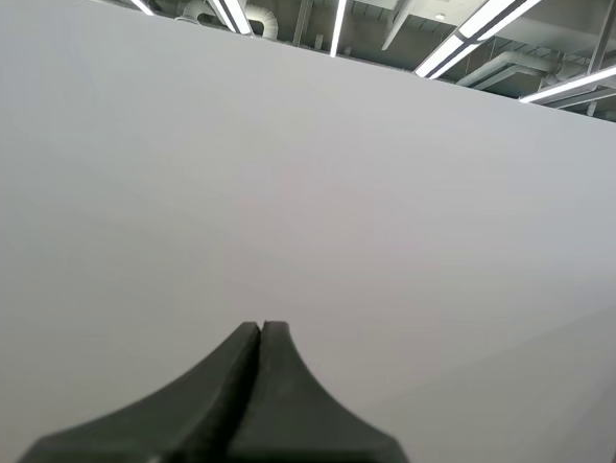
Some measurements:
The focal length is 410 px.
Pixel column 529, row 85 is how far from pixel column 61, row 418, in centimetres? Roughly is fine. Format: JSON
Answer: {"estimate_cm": 536}
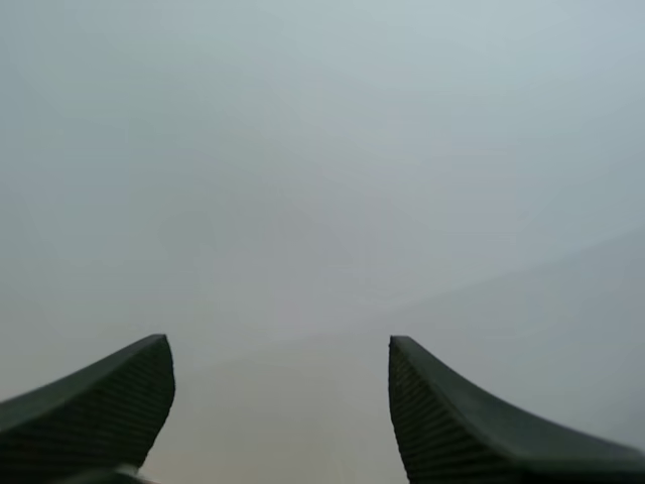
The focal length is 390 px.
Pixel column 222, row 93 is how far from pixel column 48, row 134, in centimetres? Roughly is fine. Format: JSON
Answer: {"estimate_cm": 15}
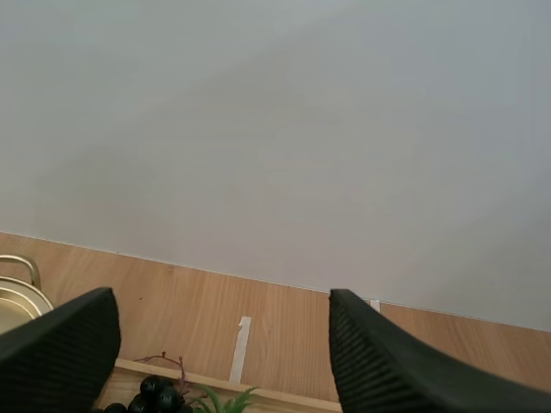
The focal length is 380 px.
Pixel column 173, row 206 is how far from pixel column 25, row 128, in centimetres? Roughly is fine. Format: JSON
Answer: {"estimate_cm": 18}
